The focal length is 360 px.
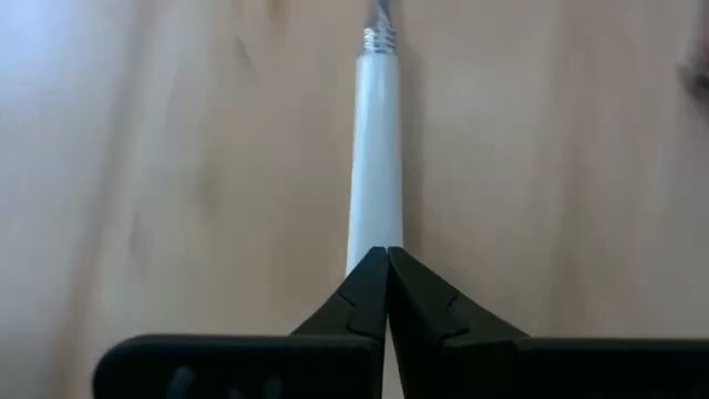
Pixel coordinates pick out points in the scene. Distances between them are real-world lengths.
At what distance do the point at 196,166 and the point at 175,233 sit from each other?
0.076 ft

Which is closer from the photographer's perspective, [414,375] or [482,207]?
[414,375]

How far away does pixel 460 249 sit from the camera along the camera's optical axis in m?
0.113

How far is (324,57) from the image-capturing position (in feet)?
0.383

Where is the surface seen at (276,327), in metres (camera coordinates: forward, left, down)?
(0.116, 0.026, 0.040)

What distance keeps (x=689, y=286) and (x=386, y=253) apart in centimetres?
9.5

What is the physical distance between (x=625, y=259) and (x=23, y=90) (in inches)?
8.09

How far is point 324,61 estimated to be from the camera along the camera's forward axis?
117 millimetres

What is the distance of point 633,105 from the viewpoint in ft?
0.365

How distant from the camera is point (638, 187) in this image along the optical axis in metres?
0.111

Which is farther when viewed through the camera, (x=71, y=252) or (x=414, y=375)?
(x=71, y=252)

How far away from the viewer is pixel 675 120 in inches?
4.35

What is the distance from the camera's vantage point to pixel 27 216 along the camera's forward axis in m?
0.121

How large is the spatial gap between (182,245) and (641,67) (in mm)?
158

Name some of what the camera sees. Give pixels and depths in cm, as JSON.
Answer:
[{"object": "white-handled utensil", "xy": [377, 155], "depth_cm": 10.9}]

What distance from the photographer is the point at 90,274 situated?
119 millimetres

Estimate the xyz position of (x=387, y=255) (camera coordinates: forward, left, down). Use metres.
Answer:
(0.098, -0.008, 0.014)
